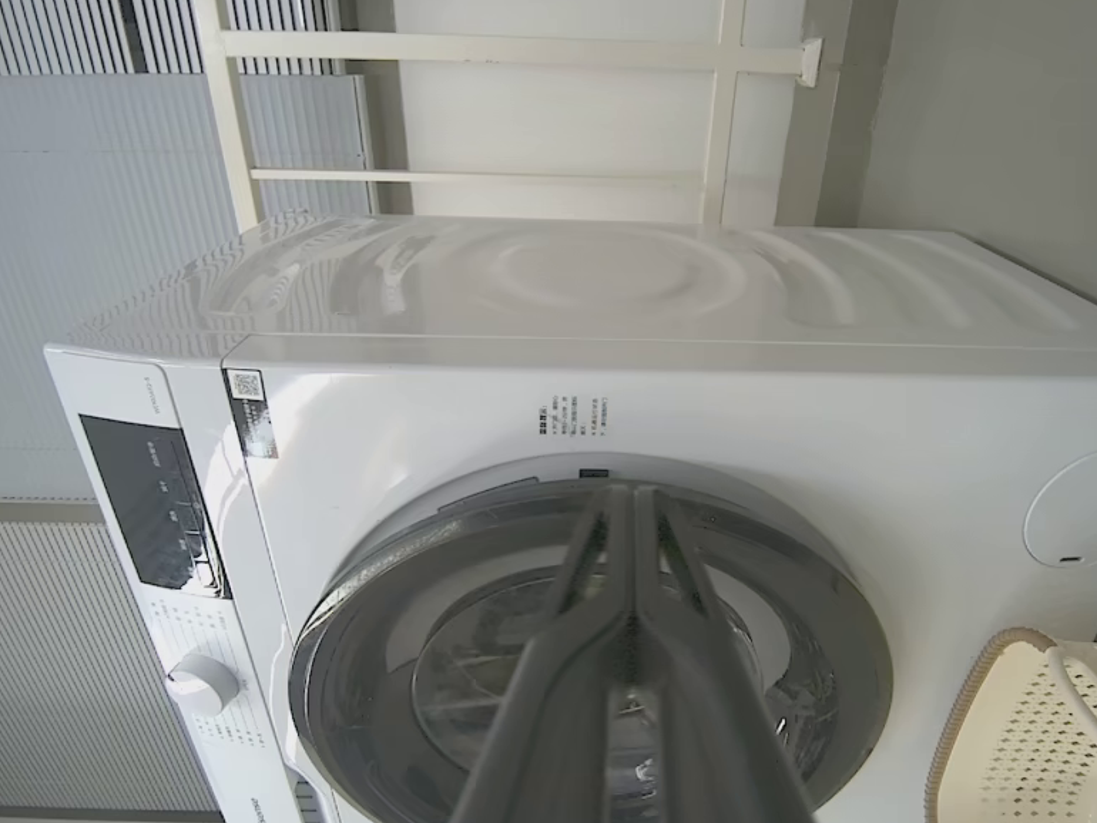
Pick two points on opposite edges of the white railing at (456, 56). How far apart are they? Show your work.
Real size ≈ 88.9 cm
Endpoints: (203, 56), (818, 56)
Size in the image = 818 - 203 = 615 px
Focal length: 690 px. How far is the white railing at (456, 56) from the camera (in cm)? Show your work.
Distance from the camera = focal length * real size / size in the image = 690 * 88.9 / 615 = 99.7 cm
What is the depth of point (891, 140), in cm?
95.4
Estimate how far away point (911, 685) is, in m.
0.563
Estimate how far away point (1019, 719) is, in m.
0.552
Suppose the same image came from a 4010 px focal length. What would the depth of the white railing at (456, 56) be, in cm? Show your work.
Distance from the camera = focal length * real size / size in the image = 4010 * 88.9 / 615 = 579.7 cm
